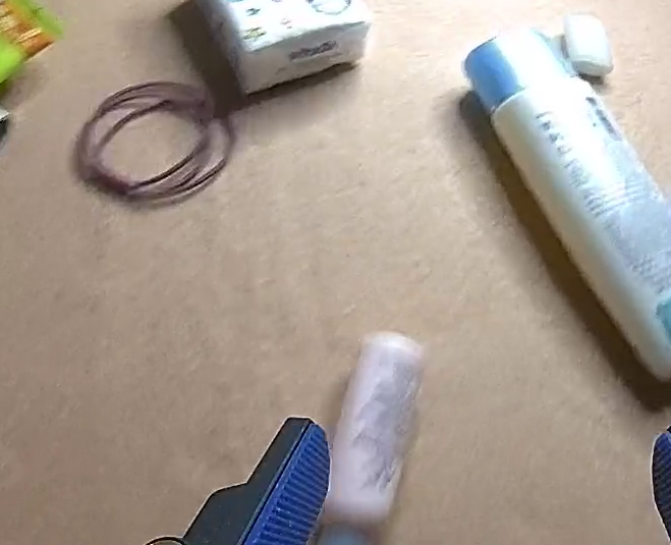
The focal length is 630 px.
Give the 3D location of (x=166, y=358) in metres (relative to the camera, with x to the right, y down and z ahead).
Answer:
(-0.053, 0.026, 0.190)

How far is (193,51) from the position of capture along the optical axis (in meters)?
0.248

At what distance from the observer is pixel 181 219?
8.35 inches

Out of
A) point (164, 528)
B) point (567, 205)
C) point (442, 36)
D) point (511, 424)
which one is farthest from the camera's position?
point (442, 36)

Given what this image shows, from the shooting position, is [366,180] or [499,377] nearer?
[499,377]

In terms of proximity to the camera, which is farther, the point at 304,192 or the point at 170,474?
the point at 304,192

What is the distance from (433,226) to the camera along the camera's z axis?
0.219m

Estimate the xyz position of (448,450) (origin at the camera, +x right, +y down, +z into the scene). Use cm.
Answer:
(3.3, 5.4, 18.3)

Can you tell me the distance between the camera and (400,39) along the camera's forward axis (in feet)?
0.860

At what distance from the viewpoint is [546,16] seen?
11.13 inches

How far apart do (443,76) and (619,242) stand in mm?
106

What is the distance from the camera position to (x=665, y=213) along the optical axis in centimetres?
19.9

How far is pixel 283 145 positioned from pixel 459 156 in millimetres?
67

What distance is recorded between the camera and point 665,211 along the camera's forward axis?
0.200 m

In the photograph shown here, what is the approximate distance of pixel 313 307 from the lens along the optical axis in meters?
0.202

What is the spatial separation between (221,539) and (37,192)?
6.73 inches

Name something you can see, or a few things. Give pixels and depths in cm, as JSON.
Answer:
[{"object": "tissue pack", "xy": [280, 8], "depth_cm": 22.5}, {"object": "small pink bottle", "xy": [372, 461], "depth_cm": 17.1}]

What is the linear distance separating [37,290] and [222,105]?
9.8 centimetres
